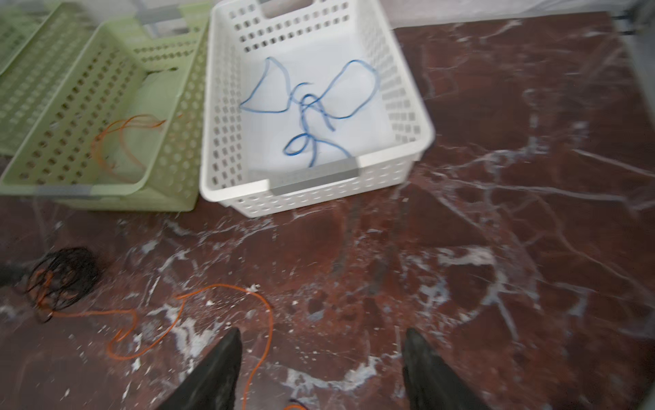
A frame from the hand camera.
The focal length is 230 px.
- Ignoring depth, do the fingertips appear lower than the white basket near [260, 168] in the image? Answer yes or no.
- Yes.
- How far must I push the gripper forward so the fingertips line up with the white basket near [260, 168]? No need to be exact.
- 235 mm or so.
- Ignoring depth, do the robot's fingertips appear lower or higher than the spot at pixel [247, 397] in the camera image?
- The robot's fingertips are higher in the camera image.
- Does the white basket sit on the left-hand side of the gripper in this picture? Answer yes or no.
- yes
